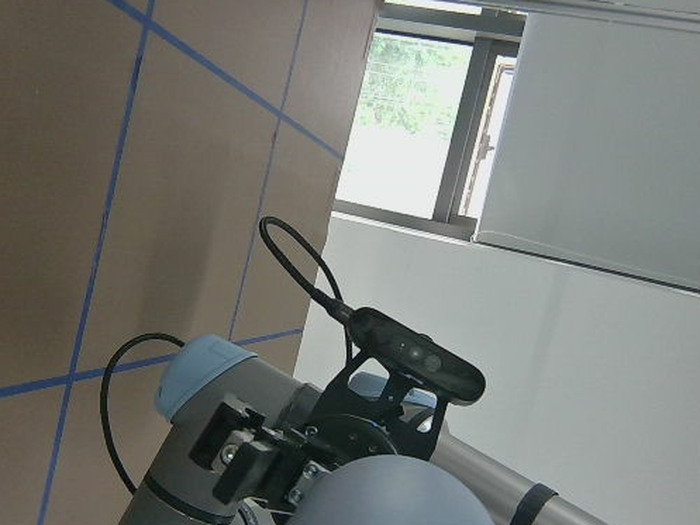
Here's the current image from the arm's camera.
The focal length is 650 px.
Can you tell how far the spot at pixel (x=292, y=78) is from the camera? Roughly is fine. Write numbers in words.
One thousand ninety-two millimetres

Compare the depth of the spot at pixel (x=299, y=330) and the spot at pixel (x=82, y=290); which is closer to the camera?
The spot at pixel (x=82, y=290)

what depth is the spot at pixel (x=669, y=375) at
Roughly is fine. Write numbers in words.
Two thousand one hundred forty-six millimetres

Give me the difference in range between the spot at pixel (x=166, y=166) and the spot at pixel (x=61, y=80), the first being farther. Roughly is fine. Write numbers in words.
One hundred ninety-eight millimetres

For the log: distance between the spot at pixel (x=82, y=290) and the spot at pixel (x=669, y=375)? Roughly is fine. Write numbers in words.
One thousand nine hundred ninety-five millimetres

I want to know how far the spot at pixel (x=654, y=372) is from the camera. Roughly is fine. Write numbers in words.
Two thousand one hundred sixty millimetres

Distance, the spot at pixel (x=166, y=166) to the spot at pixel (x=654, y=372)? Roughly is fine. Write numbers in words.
One thousand eight hundred ninety-two millimetres

